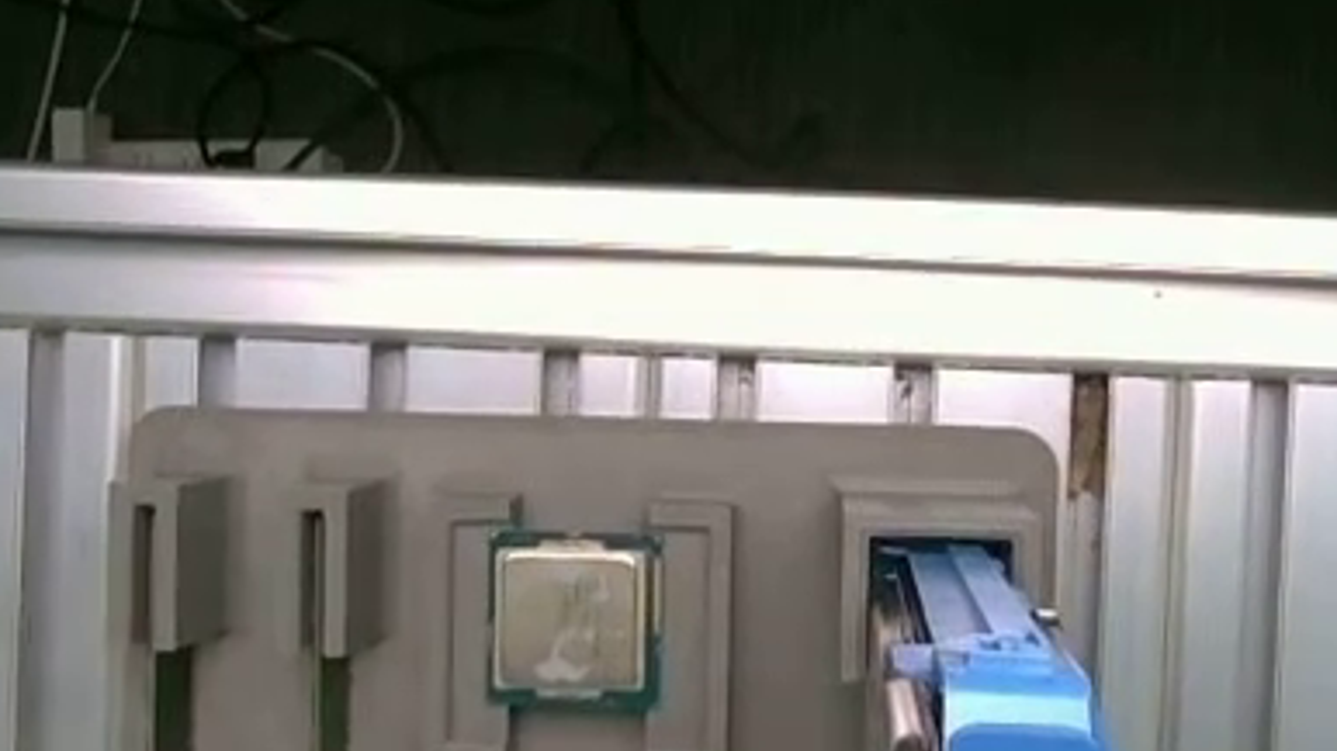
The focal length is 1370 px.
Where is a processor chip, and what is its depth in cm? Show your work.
Location: (573, 596)
Edges: (572, 703), (576, 537)
Apparent span = √((576 − 572)² + (703 − 537)²) = 166 px
Actual span ≈ 3.6 cm
Depth = focal length × actual span / apparent span = 1370 × 3.6 / 166 = 29.7 cm
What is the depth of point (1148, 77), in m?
1.134
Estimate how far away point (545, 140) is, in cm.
114.9
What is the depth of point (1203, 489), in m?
0.308
